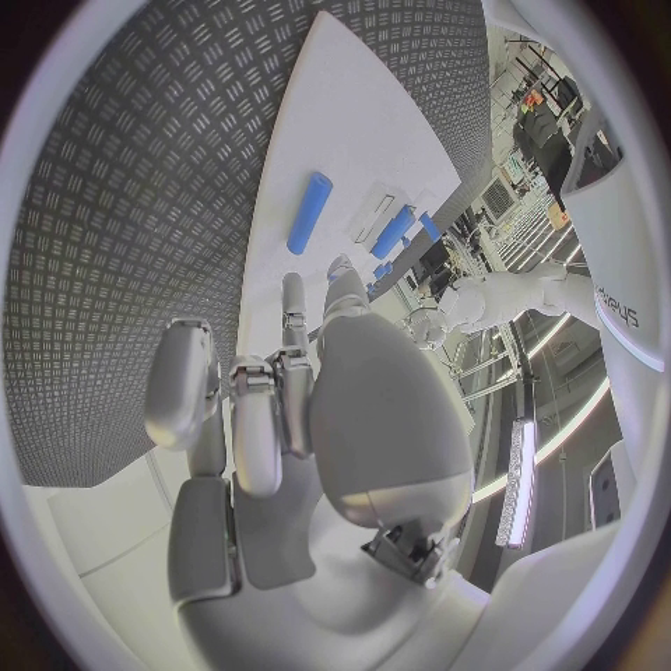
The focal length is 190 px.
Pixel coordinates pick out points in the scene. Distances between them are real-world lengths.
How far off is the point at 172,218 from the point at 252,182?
0.148 ft

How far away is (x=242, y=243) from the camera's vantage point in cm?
11.7

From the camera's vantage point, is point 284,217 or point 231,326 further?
point 231,326

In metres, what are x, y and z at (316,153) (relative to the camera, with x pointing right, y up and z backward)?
(-0.007, 0.085, -0.091)

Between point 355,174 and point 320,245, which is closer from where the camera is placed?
point 355,174

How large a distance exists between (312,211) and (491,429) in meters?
2.806

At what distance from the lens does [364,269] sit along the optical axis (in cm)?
31.8

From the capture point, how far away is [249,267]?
0.136 meters

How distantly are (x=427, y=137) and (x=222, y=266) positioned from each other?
7.83 inches

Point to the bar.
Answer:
(309,213)

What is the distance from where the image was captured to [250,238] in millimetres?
116

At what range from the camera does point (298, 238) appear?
0.406 ft

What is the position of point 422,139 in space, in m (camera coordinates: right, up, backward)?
(0.086, 0.143, -0.124)

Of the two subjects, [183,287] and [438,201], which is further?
[438,201]

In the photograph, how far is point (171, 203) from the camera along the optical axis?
0.062 metres

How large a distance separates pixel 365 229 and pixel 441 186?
177mm

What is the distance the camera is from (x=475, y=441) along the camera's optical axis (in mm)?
1849

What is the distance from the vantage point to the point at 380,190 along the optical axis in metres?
0.149
